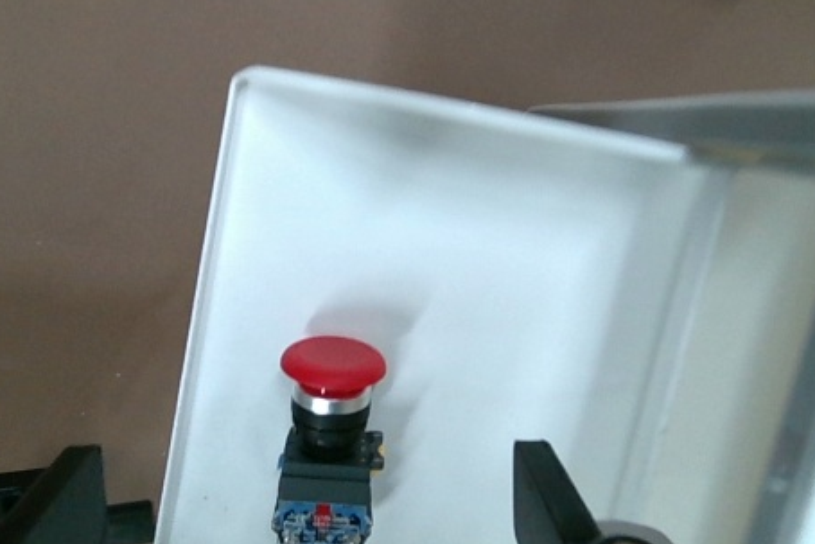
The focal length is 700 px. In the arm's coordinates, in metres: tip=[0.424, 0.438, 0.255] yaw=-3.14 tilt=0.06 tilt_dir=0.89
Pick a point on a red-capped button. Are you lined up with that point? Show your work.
Red-capped button: at (336, 368)
Where the gripper would land: (334, 311)
Error right in the image ≈ 0.003 m
Error up in the image ≈ -0.011 m
Image right, in the arm's axes = (cos(yaw), sin(yaw)) = (cos(-3.14), sin(-3.14)) = (-1.000, -0.002)
Image up, in the arm's axes = (-sin(yaw), cos(yaw)) = (0.002, -1.000)
Move = error right × image right + error up × image up = 0.003 × (-1.000, -0.002) + (-0.011) × (0.002, -1.000) = (-0.003, 0.011) m
Target = tip + move = (0.424, 0.438) + (-0.003, 0.011) = (0.421, 0.449) m
Length of the move = √((-0.003)² + 0.011²) = 0.011 m
Lined up (within 0.02 m)? 0.011 < 0.02, so yes
